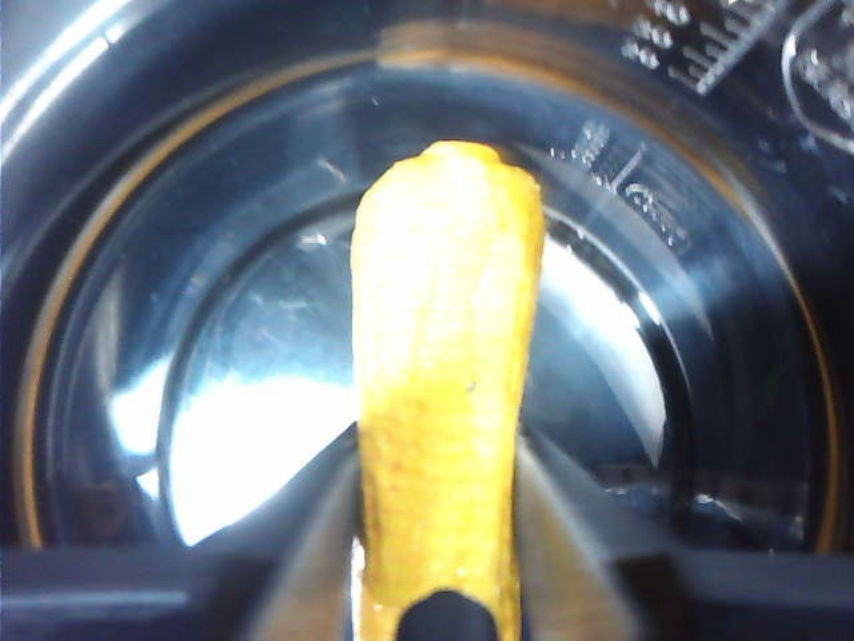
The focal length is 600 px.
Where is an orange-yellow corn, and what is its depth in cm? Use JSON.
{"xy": [447, 321], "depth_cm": 10.6}
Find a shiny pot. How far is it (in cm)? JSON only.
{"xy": [693, 399], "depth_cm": 16.3}
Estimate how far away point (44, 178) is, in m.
0.12
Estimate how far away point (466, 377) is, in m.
0.11
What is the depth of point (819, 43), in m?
0.10
